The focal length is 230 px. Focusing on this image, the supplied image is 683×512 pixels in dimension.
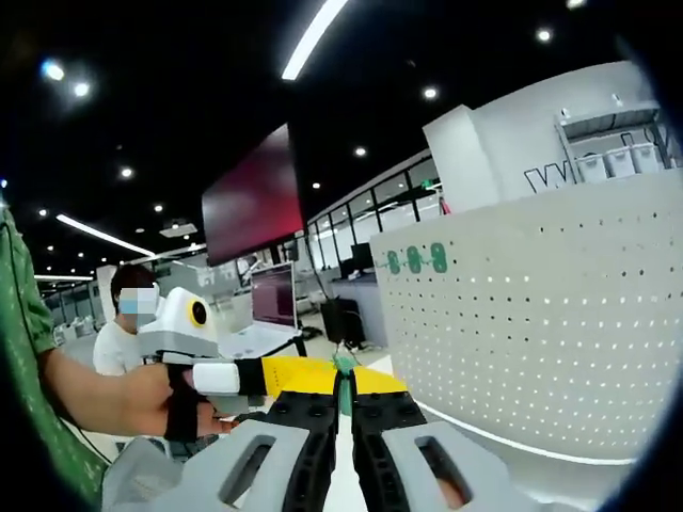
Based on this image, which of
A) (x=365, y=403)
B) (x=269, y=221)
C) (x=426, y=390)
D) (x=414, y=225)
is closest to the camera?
(x=365, y=403)

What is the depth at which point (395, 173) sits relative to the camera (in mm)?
4020

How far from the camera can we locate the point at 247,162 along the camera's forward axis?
2.200 feet

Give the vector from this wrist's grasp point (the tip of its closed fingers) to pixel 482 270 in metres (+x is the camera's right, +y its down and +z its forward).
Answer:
(0.161, -0.047, 0.117)

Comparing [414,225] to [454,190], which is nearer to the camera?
[414,225]

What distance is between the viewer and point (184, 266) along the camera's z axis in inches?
198.94

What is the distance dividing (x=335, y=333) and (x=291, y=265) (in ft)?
7.248

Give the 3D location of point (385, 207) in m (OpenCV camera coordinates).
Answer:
(0.840, -1.165, 4.510)

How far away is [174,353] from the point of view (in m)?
0.124

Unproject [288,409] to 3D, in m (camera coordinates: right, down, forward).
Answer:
(-0.020, 0.050, 0.065)

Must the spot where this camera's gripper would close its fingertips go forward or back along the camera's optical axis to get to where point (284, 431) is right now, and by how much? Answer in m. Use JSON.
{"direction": "back", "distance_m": 0.076}

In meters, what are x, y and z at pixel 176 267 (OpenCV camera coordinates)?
(-4.666, 0.092, 4.983)

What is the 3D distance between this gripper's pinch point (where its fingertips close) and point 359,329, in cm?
259.3

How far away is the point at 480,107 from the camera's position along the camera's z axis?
74.55 inches

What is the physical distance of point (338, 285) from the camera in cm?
293.9

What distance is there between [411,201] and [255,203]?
3676mm

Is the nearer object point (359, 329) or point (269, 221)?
point (269, 221)

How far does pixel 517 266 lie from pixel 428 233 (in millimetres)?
141

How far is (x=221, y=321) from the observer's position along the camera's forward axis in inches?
174.01

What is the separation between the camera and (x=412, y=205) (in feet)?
12.761

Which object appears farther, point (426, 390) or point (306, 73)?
point (306, 73)

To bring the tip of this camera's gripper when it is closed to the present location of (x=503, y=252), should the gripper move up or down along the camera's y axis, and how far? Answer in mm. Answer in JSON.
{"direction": "up", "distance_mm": 69}

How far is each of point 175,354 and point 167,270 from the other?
676.0cm

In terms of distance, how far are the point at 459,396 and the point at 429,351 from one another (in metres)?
0.102

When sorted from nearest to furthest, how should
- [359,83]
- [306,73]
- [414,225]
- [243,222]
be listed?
[414,225]
[243,222]
[306,73]
[359,83]

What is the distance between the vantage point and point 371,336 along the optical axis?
2520 millimetres

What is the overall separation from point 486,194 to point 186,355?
262.8 cm
